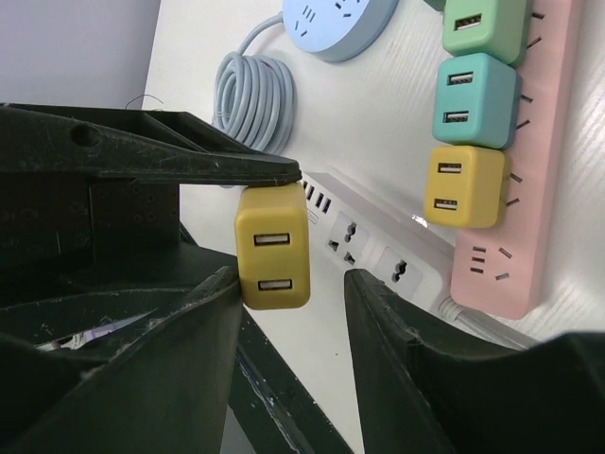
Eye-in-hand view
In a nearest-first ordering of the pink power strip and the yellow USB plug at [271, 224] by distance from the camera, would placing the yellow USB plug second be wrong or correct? wrong
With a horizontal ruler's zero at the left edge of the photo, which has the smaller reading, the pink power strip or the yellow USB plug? the yellow USB plug
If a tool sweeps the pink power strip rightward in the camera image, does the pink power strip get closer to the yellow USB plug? no
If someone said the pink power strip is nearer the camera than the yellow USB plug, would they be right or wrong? wrong
